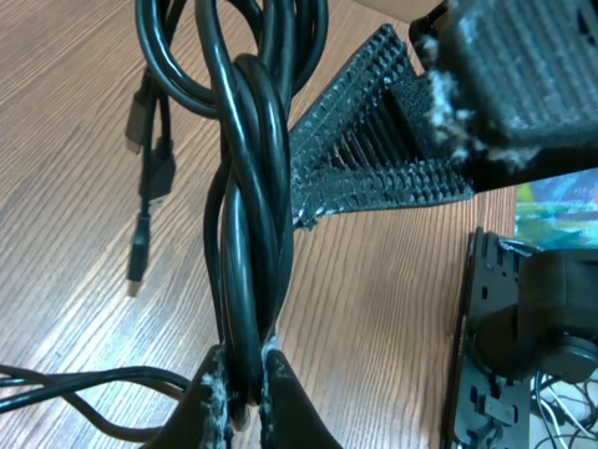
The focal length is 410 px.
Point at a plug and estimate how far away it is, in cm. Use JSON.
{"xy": [138, 253], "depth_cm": 41.1}
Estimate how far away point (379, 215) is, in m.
0.492
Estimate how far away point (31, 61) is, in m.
0.518
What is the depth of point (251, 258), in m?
0.087
